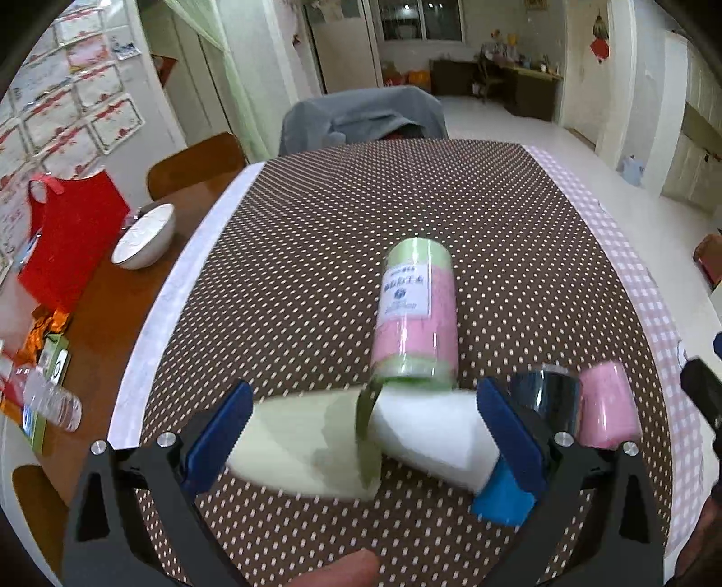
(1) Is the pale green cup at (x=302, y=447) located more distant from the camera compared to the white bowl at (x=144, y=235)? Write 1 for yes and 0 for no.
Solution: 0
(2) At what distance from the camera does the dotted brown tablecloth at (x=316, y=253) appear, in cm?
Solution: 35
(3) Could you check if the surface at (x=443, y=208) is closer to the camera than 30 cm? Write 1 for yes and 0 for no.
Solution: 0
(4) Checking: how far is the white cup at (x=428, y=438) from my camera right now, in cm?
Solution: 15
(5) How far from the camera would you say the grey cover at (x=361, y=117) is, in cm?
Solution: 69
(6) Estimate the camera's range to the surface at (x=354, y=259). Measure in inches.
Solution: 13
